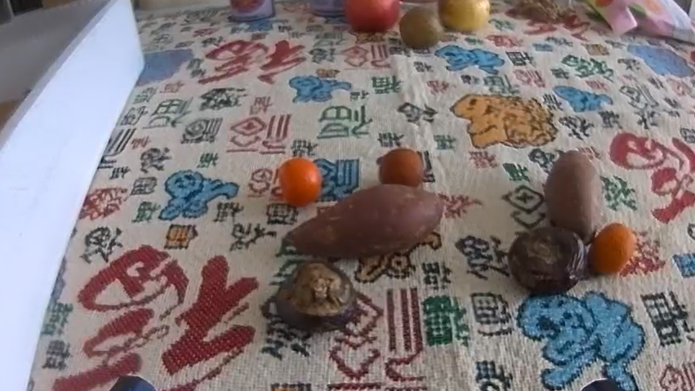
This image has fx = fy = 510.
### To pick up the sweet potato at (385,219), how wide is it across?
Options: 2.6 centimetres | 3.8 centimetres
3.8 centimetres

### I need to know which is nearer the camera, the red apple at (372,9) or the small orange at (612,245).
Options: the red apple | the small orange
the small orange

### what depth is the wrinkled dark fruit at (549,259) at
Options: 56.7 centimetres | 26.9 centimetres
26.9 centimetres

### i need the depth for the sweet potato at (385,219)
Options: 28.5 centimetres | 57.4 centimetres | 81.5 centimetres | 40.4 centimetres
28.5 centimetres

